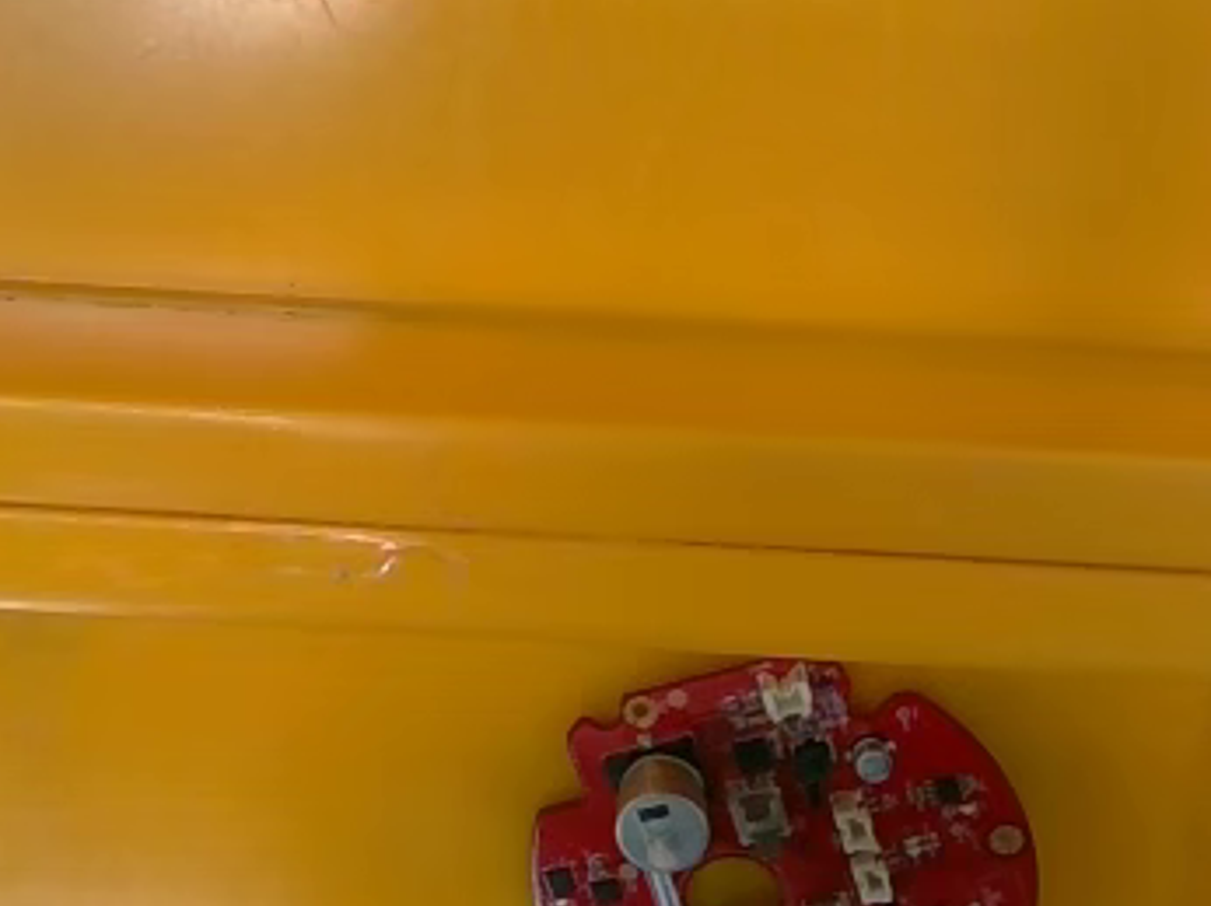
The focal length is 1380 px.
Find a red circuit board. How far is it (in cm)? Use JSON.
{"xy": [904, 813], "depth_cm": 24.6}
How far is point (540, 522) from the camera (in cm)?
18.0
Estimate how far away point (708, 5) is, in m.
0.224
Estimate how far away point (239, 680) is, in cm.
25.5
